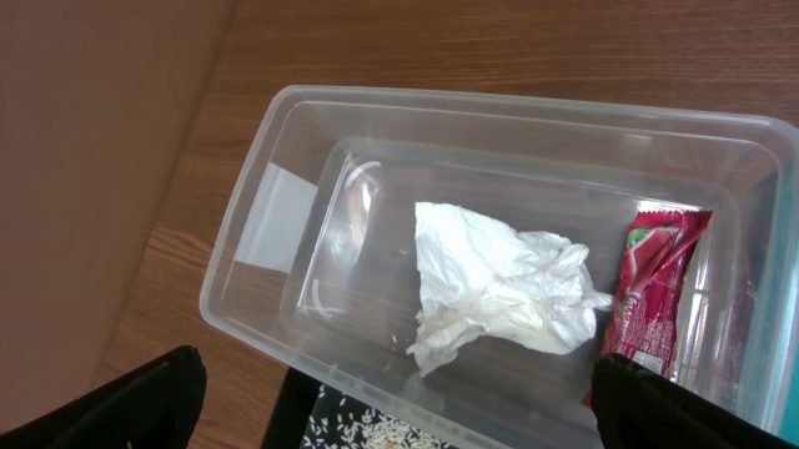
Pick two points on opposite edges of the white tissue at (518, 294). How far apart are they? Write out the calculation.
Physical size ≈ 12.2 cm
Edges: (421, 289), (610, 300)
Size in pixels = √((610 - 421)² + (300 - 289)²) = 189 px
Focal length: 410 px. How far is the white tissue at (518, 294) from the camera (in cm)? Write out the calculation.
Distance from the camera = focal length · physical size / size in pixels = 410 · 12.2 / 189 = 26.5 cm
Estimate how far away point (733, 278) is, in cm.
24.2
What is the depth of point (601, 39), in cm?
32.7
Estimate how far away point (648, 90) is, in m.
0.30
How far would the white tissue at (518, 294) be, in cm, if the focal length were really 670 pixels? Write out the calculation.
Distance from the camera = focal length · physical size / size in pixels = 670 · 12.2 / 189 = 43.2 cm
